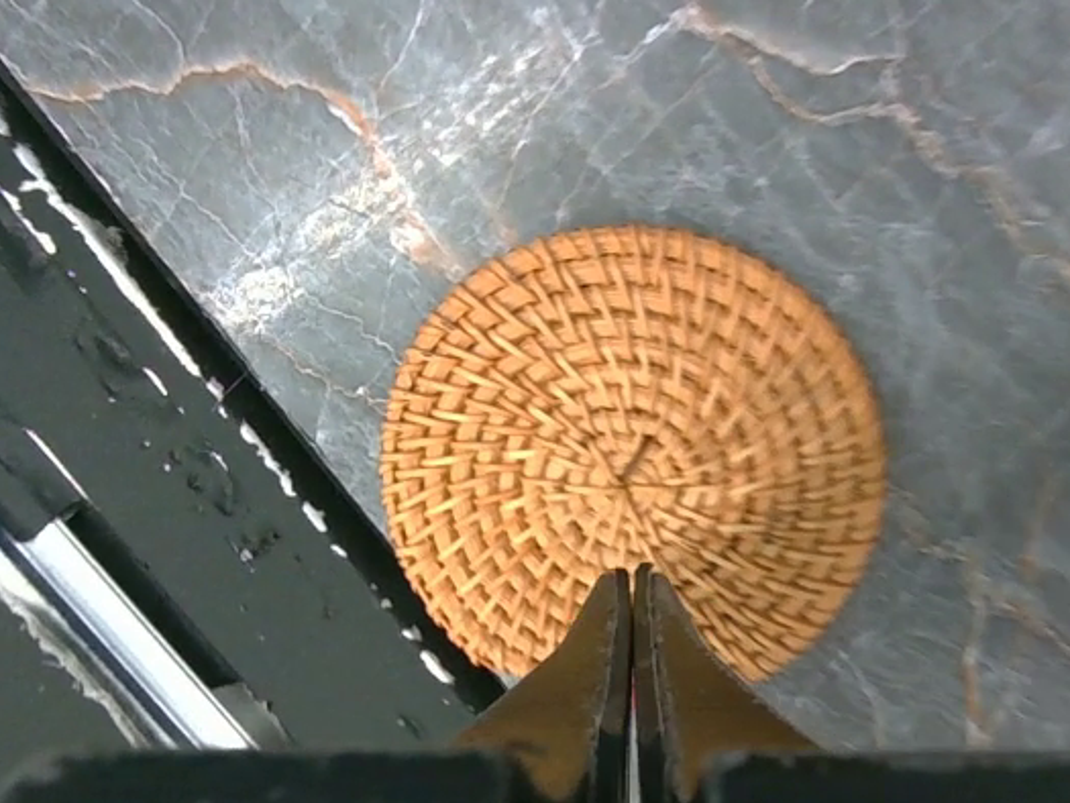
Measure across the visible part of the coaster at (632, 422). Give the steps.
Physical span ≈ 9.8 cm
Edge pixels: (382, 447), (883, 456)
Span in the image = √((883 - 382)² + (456 - 447)²) = 501 px
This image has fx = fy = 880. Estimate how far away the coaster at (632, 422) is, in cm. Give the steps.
Distance = focal length · physical span / span in the image = 880 · 9.8 / 501 = 17.2 cm
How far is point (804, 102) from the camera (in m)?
0.160
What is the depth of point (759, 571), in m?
0.176
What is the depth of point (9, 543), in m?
0.188
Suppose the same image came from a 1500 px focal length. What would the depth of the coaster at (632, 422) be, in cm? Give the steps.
Distance = focal length · physical span / span in the image = 1500 · 9.8 / 501 = 29.3 cm
